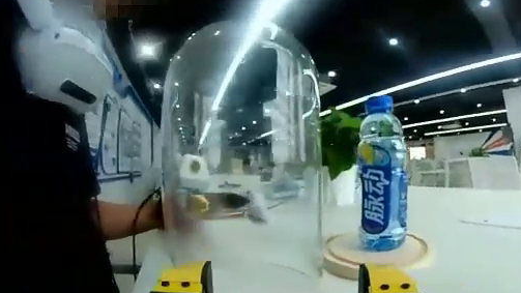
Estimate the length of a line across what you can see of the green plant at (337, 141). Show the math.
Actual span ≈ 21.0 cm
Endpoints: (332, 178), (342, 111)
Apparent span = √((342 - 332)² + (178 - 111)²) = 68 px
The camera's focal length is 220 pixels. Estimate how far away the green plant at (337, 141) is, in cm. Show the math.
Distance = focal length · actual span / apparent span = 220 · 21.0 / 68 = 67.9 cm
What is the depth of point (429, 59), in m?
2.864
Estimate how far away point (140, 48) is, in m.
2.639
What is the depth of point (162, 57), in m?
3.020
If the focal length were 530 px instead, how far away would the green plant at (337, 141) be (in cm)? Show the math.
Distance = focal length · actual span / apparent span = 530 · 21.0 / 68 = 163.7 cm
